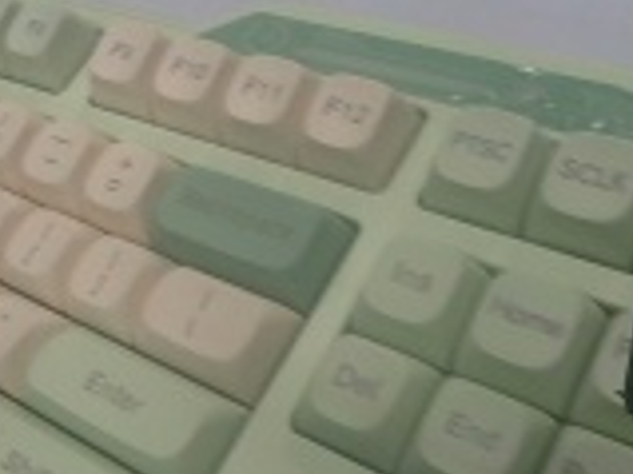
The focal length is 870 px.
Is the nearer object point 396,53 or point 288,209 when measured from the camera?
point 288,209

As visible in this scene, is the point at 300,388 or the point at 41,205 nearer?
the point at 300,388

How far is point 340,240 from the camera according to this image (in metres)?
0.152

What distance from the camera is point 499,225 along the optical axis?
14.7 centimetres

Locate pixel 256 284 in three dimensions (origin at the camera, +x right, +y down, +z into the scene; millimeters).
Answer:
(-11, 9, 152)

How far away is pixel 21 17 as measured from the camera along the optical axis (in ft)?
0.665

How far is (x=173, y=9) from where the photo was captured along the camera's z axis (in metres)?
0.257

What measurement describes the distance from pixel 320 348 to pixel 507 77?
2.51 inches

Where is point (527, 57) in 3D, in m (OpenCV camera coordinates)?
(0.039, -0.034, 0.170)

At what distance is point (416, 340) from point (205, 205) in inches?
1.91

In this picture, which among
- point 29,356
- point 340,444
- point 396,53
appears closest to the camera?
point 340,444

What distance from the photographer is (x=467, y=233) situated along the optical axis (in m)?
0.149

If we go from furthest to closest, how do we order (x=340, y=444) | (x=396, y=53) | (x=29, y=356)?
1. (x=396, y=53)
2. (x=29, y=356)
3. (x=340, y=444)

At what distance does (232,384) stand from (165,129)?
6.5 centimetres

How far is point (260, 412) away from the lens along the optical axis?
0.141 m

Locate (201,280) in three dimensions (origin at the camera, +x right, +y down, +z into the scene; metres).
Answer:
(-0.021, 0.008, 0.153)

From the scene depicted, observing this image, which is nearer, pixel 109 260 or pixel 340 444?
pixel 340 444

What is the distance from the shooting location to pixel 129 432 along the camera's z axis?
5.57 inches

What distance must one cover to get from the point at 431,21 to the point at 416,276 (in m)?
0.108

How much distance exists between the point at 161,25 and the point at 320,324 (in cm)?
9.6

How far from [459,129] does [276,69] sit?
40 mm

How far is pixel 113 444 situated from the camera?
0.464 ft

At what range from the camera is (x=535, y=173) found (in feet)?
0.474
